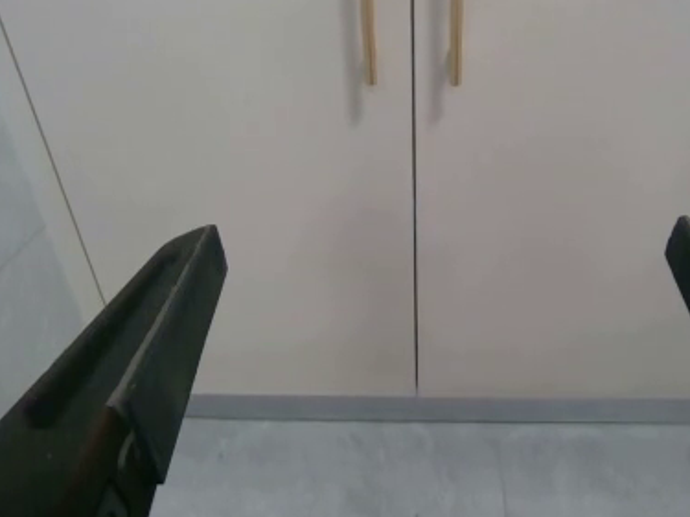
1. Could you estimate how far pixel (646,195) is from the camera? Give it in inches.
About 25.4in
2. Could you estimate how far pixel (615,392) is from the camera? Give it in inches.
About 32.8in
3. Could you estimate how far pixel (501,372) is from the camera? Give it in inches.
About 32.8in
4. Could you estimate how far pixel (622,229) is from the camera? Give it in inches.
About 26.6in
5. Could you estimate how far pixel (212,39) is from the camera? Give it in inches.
About 24.0in
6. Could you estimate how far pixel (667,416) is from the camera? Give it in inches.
About 35.7in
